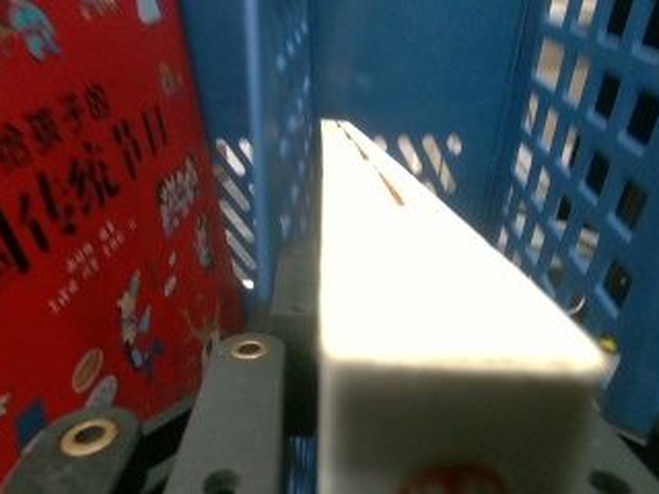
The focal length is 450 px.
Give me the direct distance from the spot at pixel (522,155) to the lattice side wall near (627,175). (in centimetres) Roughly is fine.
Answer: 9 cm
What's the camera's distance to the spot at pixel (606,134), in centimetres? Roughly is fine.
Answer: 9 cm
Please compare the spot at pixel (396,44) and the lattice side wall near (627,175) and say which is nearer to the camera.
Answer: the lattice side wall near (627,175)
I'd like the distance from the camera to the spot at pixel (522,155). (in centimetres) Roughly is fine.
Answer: 17 cm
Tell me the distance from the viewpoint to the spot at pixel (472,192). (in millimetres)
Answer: 212 mm
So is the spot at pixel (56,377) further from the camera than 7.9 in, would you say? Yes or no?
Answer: no
